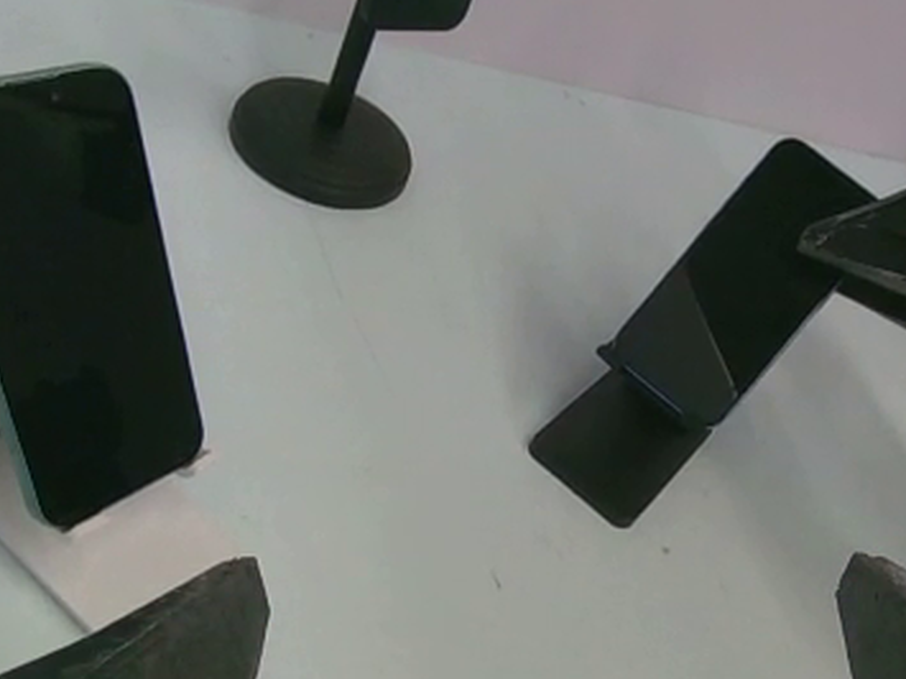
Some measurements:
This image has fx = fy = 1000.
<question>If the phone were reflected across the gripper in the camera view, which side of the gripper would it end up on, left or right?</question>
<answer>right</answer>
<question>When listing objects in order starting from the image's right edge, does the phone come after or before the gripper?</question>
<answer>after</answer>
